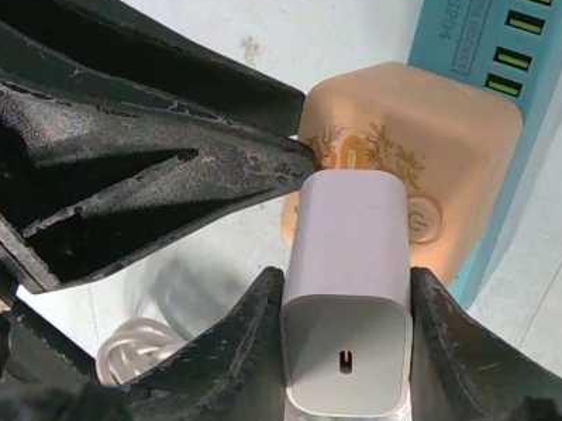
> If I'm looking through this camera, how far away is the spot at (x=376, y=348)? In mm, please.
124 millimeters
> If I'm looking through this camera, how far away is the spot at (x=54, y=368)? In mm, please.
490 millimeters
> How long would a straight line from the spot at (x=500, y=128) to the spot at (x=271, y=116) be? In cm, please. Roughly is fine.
7 centimeters
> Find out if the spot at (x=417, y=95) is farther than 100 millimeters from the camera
yes
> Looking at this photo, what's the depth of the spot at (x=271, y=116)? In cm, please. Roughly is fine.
19 centimeters
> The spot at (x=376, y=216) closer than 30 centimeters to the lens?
yes
